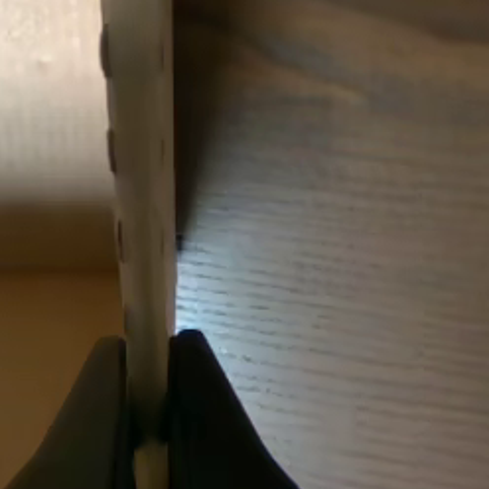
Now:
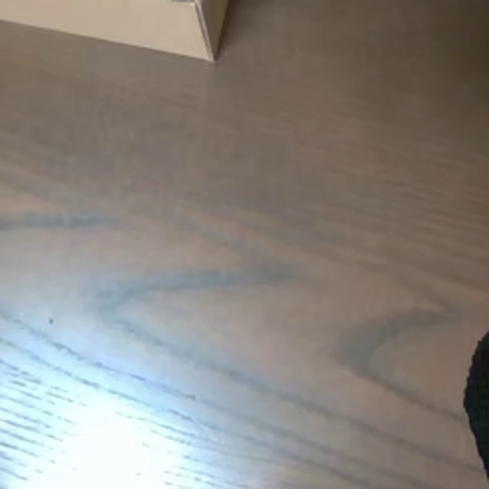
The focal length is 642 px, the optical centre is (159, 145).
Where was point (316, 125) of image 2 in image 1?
[364, 420]
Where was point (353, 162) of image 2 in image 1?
[431, 475]
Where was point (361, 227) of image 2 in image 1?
out of view
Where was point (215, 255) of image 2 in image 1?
out of view
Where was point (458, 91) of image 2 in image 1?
out of view
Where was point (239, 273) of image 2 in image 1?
out of view
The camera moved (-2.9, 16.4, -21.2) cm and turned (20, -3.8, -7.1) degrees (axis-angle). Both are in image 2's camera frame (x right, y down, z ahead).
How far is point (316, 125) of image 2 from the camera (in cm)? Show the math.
Match in image 1: (364, 420)
Lens distortion: small
Without the rotation = (364, 420) rotated by (-20, 3.8, 7.1) degrees = (413, 798)
Disparity in y = 798 - 125 = 673 px
Pixels from centre = 798 - 145 = 653 px
Depth = (focal length * move down - pixels from centre * move ahead) / disparity = (642 * 16.4 - 653 * (-21.2)) / 673 = (10528.8 - (-13843.6)) / 673 = 24372.4 / 673 = 36.2 cm
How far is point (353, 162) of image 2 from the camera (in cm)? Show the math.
Match in image 1: (431, 475)
Lens distortion: small
Without the rotation = (431, 475) rotated by (-20, 3.8, 7.1) degrees = (507, 913)
Disparity in y = 913 - 162 = 751 px
Pixels from centre = 913 - 145 = 768 px
Depth = (focal length * move down - pixels from centre * move ahead) / disparity = (642 * 16.4 - 768 * (-21.2)) / 751 = (10528.8 - (-16281.6)) / 751 = 26810.4 / 751 = 35.7 cm
